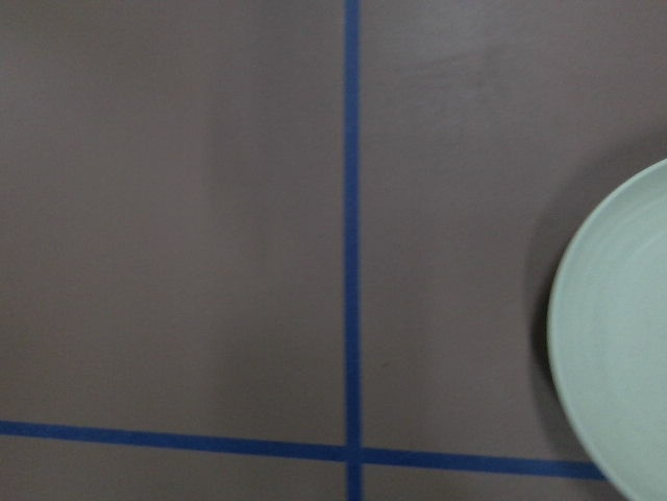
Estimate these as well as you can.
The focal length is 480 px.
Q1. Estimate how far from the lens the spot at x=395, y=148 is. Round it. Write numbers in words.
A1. Twenty-nine centimetres

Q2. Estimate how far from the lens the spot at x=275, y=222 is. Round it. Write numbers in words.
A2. Thirty centimetres

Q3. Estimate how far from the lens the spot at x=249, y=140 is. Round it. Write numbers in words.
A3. Thirty-one centimetres

